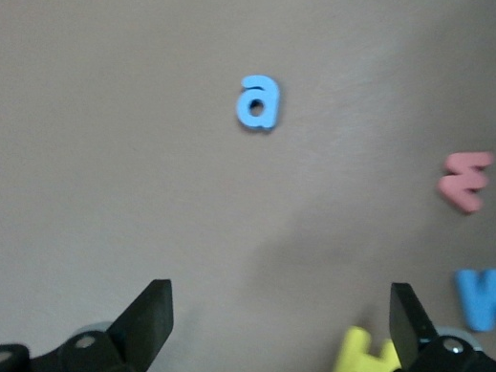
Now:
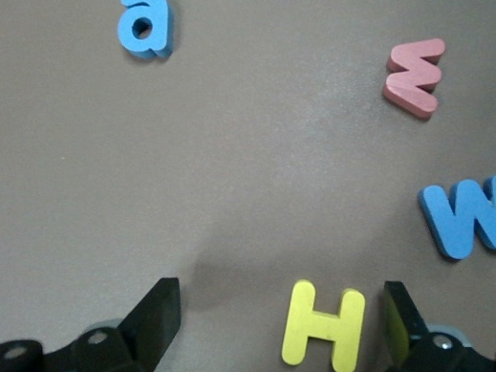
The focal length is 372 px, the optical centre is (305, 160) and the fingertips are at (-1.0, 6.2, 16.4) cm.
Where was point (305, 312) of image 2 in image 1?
[355, 352]
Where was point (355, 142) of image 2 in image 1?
[409, 224]
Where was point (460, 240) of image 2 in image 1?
[483, 316]
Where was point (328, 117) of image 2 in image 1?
[389, 199]
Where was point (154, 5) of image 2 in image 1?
[268, 90]
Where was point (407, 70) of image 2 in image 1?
[458, 174]
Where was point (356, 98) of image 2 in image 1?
[413, 188]
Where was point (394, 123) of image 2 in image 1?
[441, 213]
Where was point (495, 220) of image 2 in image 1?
out of view
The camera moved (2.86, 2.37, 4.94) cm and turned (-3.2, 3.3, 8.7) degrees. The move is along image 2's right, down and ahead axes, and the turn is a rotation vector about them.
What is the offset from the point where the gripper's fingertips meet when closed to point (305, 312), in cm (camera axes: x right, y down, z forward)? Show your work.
Match in image 1: (355, 352)
Lens distortion: small
Without the rotation = (355, 352) rotated by (3.2, -3.3, -8.7) degrees = (358, 317)
Parallax in x = 358 - 305 = 53 px
Pixels from centre = 358 - 305 = 53 px
Depth = (focal length * move right - pixels from centre * move ahead) / parallax = (372 * 2.86 - 53 * 4.94) / 53 = (1063.92 - 261.82) / 53 = 802.1 / 53 = 15.1 cm
Right of the camera = (x - centre x) * depth / focal length = (305 - 305) * 15.1 / 372 = 0.0 cm
Down from the camera = (y - centre y) * depth / focal length = (312 - 160) * 15.1 / 372 = 6.2 cm
Offset = (right, down, depth) - fingertips = (0.0, 6.2, 15.1) - (-1.0, 6.2, 16.4) = (1.0, 0.0, -1.3) cm
Would closing now pinch that exact spot? yes
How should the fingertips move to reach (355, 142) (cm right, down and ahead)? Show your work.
Match in image 1: (409, 224)
Lens distortion: small
Without the rotation = (409, 224) rotated by (3.2, -3.3, -8.7) degrees = (392, 188)
Parallax in y = 188 - 142 = 46 px
Pixels from centre = 188 - 160 = 28 px
Depth = (focal length * move down - pixels from centre * move ahead) / parallax = (372 * 2.37 - 28 * 4.94) / 46 = (881.64 - 138.32) / 46 = 743.32 / 46 = 16.2 cm
Right of the camera = (x - centre x) * depth / focal length = (355 - 305) * 16.2 / 372 = 2.2 cm
Down from the camera = (y - centre y) * depth / focal length = (142 - 160) * 16.2 / 372 = -0.8 cm
Offset = (right, down, depth) - fingertips = (2.2, -0.8, 16.2) - (-1.0, 6.2, 16.4) = (3.2, -7.0, -0.2) cm
Would closing now pinch that exact spot? no
